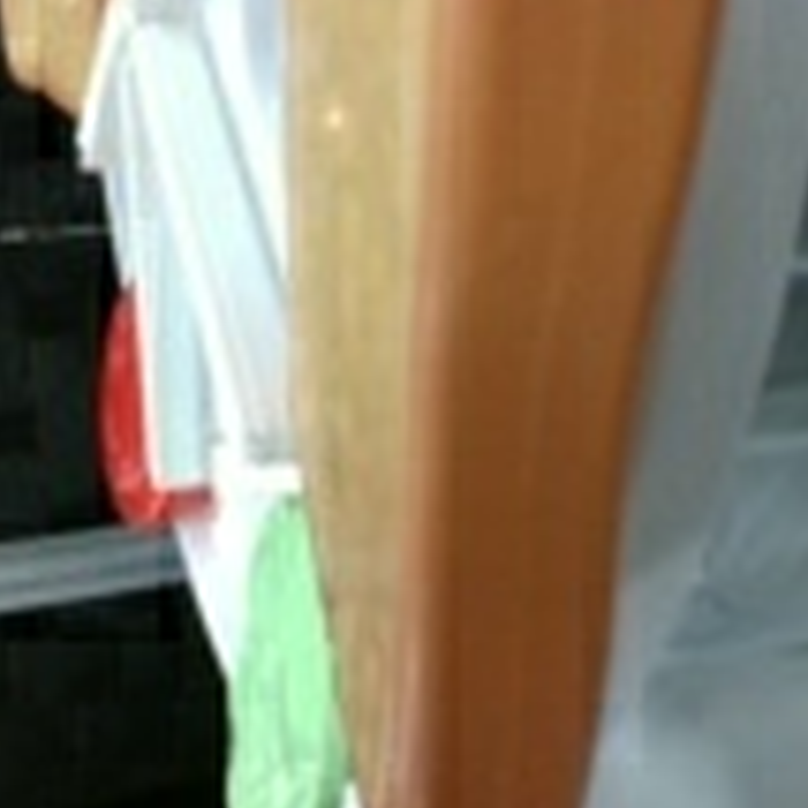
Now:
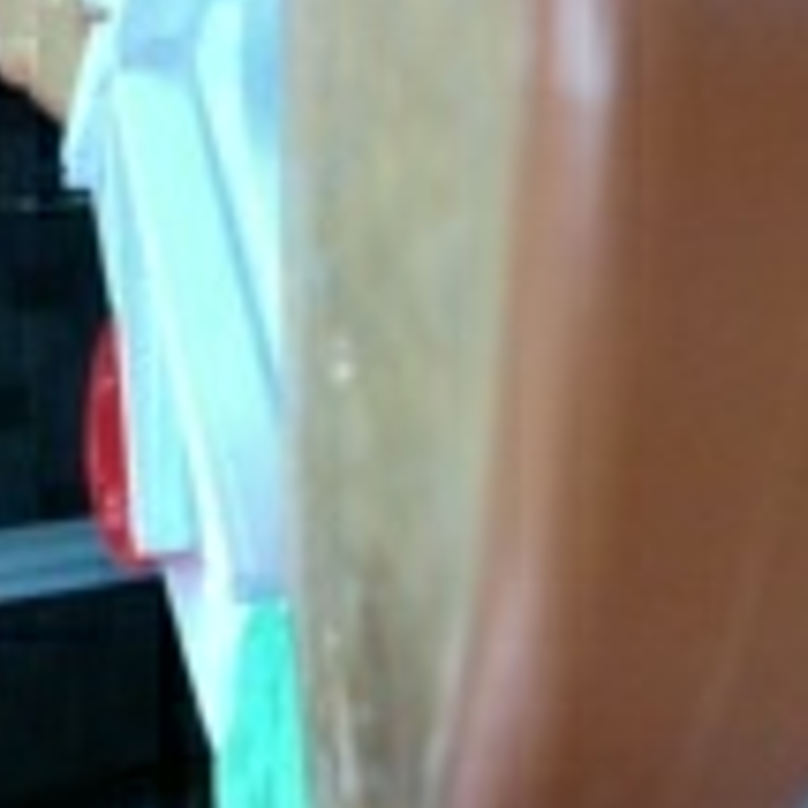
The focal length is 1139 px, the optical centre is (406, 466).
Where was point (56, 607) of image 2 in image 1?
[65, 630]
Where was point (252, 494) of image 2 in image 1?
[263, 368]
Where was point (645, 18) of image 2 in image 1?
out of view
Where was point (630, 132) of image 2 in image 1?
out of view
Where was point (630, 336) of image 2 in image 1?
out of view
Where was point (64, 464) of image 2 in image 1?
[71, 487]
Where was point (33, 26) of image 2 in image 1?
[49, 29]
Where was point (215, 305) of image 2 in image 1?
[226, 217]
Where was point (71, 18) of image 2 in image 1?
[85, 15]
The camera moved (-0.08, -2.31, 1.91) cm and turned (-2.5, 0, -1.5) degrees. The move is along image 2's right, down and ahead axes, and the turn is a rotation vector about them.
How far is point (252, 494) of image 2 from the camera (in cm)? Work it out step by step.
Same point in image 1: (263, 368)
Lens distortion: small
Corrected for the turn = (263, 368) rotated by (2.5, 0, 1.5) degrees = (266, 314)
Shift in y = 314 - 494 = -180 px
Pixels from centre = 314 - 466 = -152 px
Depth = (focal length × move down - pixels from centre × move ahead) / shift = (1139 × (-2.31) - (-152) × 1.91) / (-180) = (-2631.09 - (-290.32)) / (-180) = -2340.77 / (-180) = 13.0 cm
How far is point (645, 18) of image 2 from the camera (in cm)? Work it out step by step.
Same point in image 1: out of view, so can't triangulate
Depth ≈ 2.6 cm
